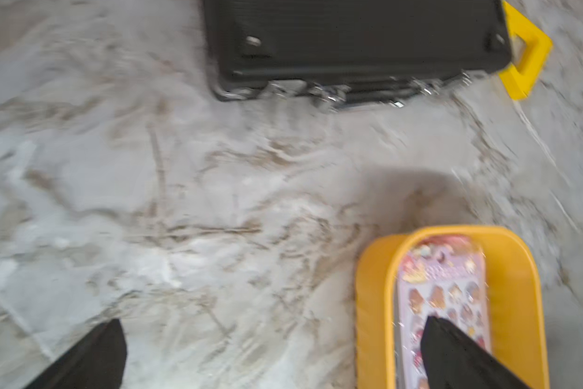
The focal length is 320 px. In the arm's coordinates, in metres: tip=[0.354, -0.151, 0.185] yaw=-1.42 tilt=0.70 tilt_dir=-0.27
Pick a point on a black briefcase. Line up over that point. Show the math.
Black briefcase: pixel (352, 7)
Going straight down, the gripper lands at: (204, 260)
Offset right in the image ≈ 0.101 m
Offset up in the image ≈ 0.187 m
Image right, in the arm's axes = (cos(yaw), sin(yaw)) = (cos(-1.42), sin(-1.42)) = (0.150, -0.989)
Image up, in the arm's axes = (-sin(yaw), cos(yaw)) = (0.989, 0.150)
Move = offset right × image right + offset up × image up = 0.101 × (0.150, -0.989) + 0.187 × (0.989, 0.150) = (0.200, -0.072) m
Target = tip + move = (0.354, -0.151) + (0.200, -0.072) = (0.554, -0.223) m
Distance to move = √(0.200² + (-0.072)²) = 0.213 m
Lined up before the move (within 0.02 m)? 0.213 ≥ 0.02, so no
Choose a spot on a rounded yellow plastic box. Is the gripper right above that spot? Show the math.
Rounded yellow plastic box: pixel (511, 272)
Going straight down, the gripper lands at: (204, 260)
Offset right in the image ≈ 0.284 m
Offset up in the image ≈ -0.018 m
Image right, in the arm's axes = (cos(yaw), sin(yaw)) = (cos(-1.42), sin(-1.42)) = (0.150, -0.989)
Image up, in the arm's axes = (-sin(yaw), cos(yaw)) = (0.989, 0.150)
Move = offset right × image right + offset up × image up = 0.284 × (0.150, -0.989) + (-0.018) × (0.989, 0.150) = (0.025, -0.284) m
Target = tip + move = (0.354, -0.151) + (0.025, -0.284) = (0.379, -0.435) m
Distance to move = √(0.025² + (-0.284)²) = 0.285 m
Lined up (within 0.02 m)? 0.285 ≥ 0.02, so no
